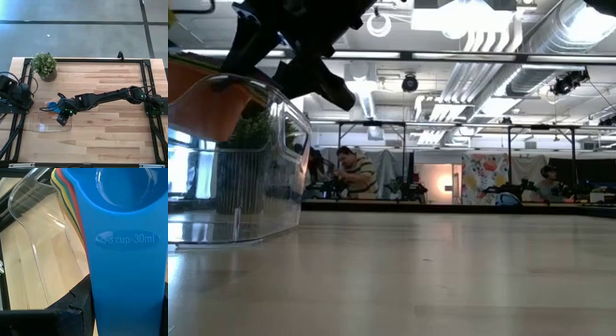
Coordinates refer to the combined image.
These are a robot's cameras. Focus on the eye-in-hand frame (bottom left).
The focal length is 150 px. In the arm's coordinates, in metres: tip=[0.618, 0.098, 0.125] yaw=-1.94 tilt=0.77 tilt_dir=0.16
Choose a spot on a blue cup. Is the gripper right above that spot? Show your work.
Blue cup: pixel (128, 256)
Spot straight below the gripper: (120, 278)
Gap right in the image ≈ 0.019 m
Gap up in the image ≈ 0.004 m
Image right, in the arm's axes = (cos(yaw), sin(yaw)) = (cos(-1.94), sin(-1.94)) = (-0.361, -0.933)
Image up, in the arm's axes = (-sin(yaw), cos(yaw)) = (0.933, -0.361)
Move = gap right × image right + gap up × image up = 0.019 × (-0.361, -0.933) + 0.004 × (0.933, -0.361) = (-0.003, -0.019) m
Target = tip + move = (0.618, 0.098) + (-0.003, -0.019) = (0.615, 0.079) m
Length of the move = √((-0.003)² + (-0.019)²) = 0.019 m
Lined up (within 0.02 m)? 0.019 < 0.02, so yes
